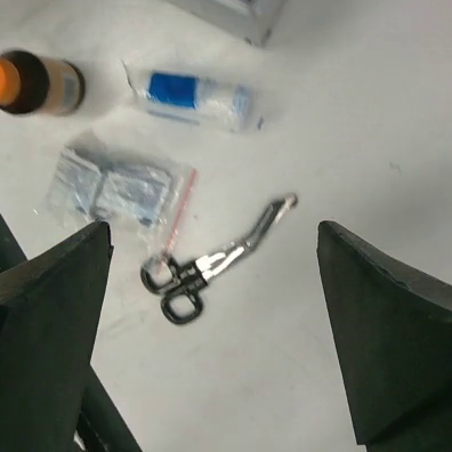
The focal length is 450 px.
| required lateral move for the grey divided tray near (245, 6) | right |
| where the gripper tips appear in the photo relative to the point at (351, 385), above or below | above |
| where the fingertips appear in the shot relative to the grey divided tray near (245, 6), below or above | below |
